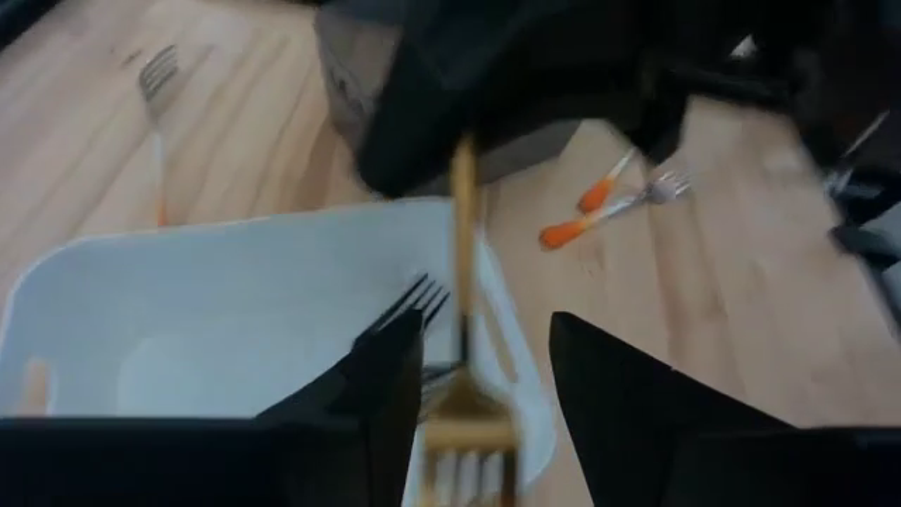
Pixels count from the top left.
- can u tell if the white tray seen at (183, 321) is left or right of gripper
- Left for the white tray seen at (183, 321).
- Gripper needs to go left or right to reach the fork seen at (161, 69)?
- It's left for the fork seen at (161, 69).
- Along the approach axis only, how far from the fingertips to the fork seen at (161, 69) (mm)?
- 297 mm forward.
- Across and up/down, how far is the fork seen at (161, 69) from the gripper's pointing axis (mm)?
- You'd move 247 mm left and 74 mm up.
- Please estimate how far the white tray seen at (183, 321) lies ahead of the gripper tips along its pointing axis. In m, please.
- Looks like 0.127 m.
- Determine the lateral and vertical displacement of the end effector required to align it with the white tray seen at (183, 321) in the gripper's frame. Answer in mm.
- Shift 160 mm left and 64 mm down.
